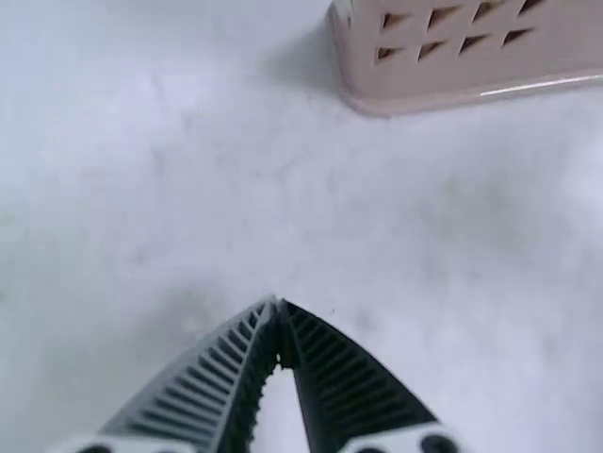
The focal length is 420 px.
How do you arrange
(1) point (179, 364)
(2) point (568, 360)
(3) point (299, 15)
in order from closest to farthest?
(1) point (179, 364)
(2) point (568, 360)
(3) point (299, 15)

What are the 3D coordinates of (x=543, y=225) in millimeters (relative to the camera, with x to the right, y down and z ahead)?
(94, -1, 166)

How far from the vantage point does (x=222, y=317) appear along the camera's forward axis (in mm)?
161

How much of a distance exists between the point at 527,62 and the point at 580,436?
143mm

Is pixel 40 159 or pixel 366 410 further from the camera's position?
pixel 40 159

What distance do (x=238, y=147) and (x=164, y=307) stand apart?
0.074 meters

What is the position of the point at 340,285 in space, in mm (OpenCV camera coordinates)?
(15, 22, 162)

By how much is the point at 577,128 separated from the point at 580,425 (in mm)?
117

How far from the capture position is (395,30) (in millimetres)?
149

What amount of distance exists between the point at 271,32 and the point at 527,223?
0.478 ft

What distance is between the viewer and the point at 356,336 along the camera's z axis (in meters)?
0.156

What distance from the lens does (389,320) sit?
0.157 m

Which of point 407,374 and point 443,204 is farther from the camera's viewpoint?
point 443,204

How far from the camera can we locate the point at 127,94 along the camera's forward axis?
0.659 feet

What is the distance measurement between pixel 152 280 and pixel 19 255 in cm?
5.8

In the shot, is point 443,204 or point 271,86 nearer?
point 443,204

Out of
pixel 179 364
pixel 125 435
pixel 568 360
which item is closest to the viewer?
pixel 125 435

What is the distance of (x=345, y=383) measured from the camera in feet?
0.311

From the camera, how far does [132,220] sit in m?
0.177

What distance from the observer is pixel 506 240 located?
165 mm

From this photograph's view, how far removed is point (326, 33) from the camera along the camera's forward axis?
0.682ft

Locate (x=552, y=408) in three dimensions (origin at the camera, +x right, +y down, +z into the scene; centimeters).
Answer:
(8.5, 6.1, 14.4)

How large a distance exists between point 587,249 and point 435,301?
62mm
